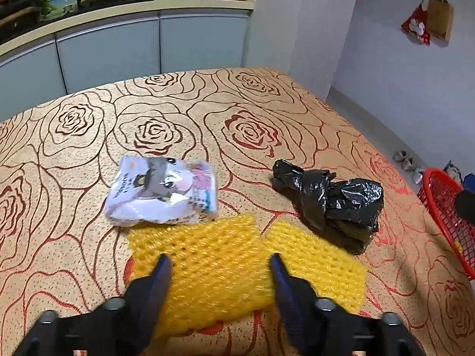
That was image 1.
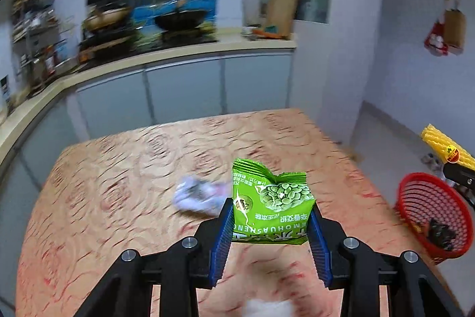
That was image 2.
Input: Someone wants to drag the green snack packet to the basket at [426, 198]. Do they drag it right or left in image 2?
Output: Right.
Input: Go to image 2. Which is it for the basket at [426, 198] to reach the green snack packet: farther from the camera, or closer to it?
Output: Closer.
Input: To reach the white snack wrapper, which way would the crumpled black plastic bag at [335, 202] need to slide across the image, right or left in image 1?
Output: Left.
